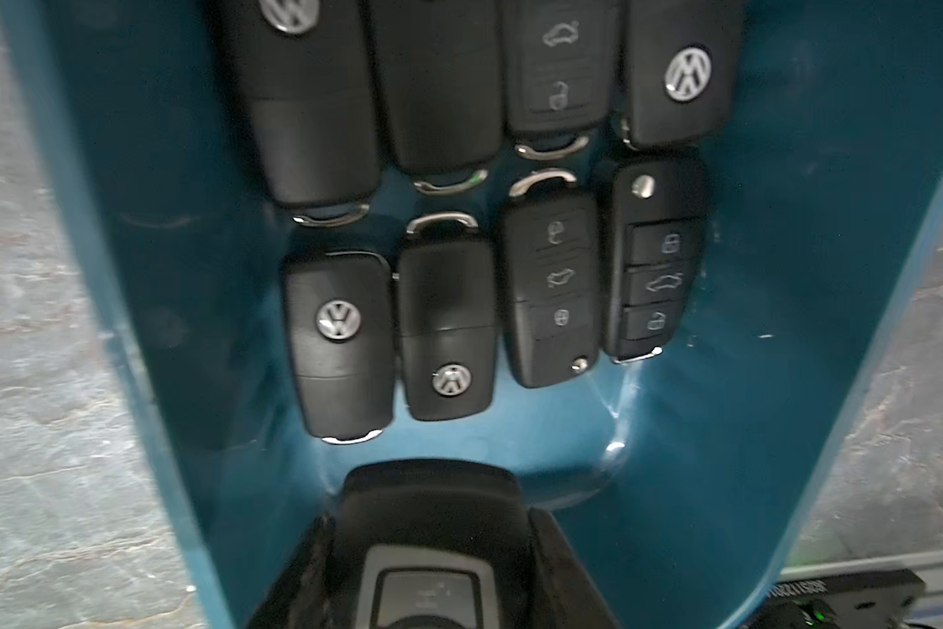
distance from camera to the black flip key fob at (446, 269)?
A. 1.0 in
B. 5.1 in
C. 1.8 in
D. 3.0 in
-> B
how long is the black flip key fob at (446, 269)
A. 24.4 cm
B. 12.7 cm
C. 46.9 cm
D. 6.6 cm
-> D
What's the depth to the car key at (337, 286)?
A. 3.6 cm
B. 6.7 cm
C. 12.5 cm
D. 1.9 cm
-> C
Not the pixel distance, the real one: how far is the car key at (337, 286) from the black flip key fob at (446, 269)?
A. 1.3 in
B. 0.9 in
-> A
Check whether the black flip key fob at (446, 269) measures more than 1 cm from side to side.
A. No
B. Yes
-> B
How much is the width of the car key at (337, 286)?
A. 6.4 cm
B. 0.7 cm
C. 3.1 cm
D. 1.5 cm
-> C
